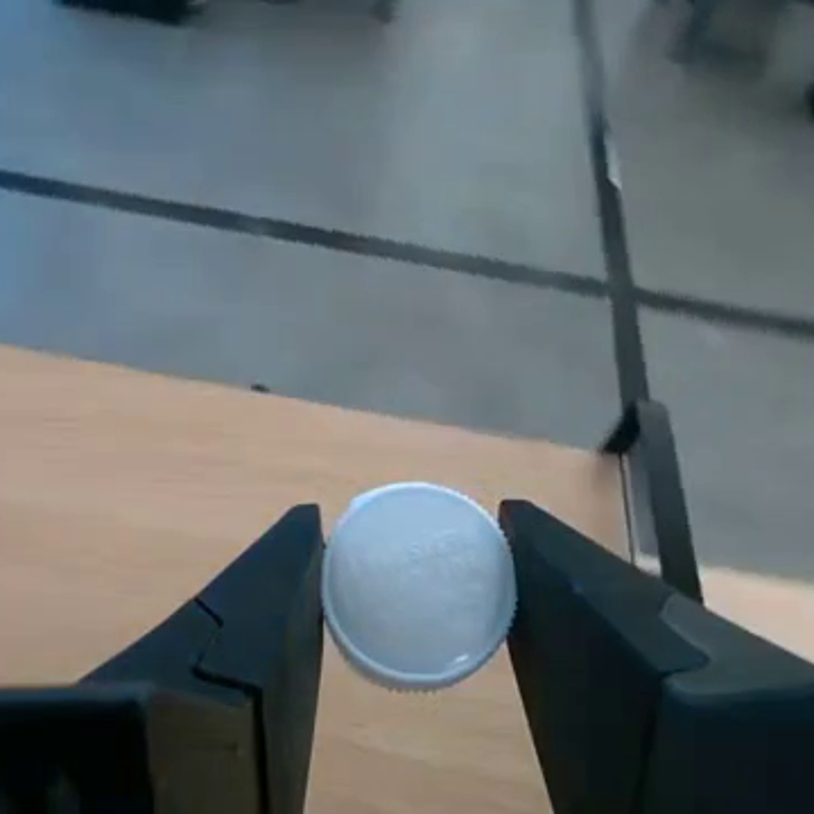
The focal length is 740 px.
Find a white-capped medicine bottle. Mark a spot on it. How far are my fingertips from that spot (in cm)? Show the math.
Where the fingertips would meet: pixel (419, 532), depth ≈ 10.9 cm
White-capped medicine bottle: pixel (417, 582), depth ≈ 9.4 cm
Ahead = object depth − fingertip depth = 9.4 − 10.9 = -1.5 cm
Right of the fingertips ≈ -0.2 cm
Down from the fingertips ≈ 0.4 cm
Total distance = √(ahead² + right² + down²) = √((-1.5)² + (-0.2)² + 0.4²) = 1.6 cm
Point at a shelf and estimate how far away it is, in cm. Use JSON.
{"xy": [16, 498], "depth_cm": 23.4}
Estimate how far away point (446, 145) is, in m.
2.239
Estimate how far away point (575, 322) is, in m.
1.806
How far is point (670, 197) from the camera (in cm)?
219.2
